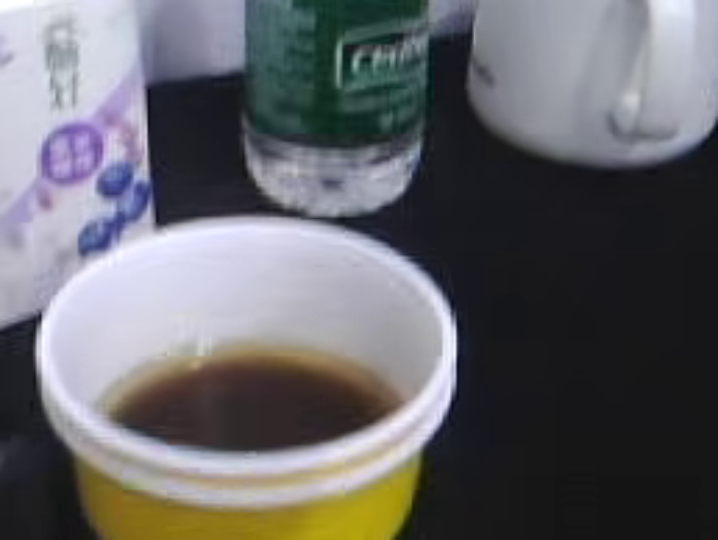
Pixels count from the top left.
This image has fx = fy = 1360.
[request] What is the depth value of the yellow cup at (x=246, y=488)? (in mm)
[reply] 212
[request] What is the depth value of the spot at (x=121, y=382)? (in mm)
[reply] 249
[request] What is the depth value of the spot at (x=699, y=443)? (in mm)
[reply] 337
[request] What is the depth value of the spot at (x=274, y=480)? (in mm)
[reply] 211
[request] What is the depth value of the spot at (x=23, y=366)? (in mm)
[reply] 358
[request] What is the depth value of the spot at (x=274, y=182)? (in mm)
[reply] 427
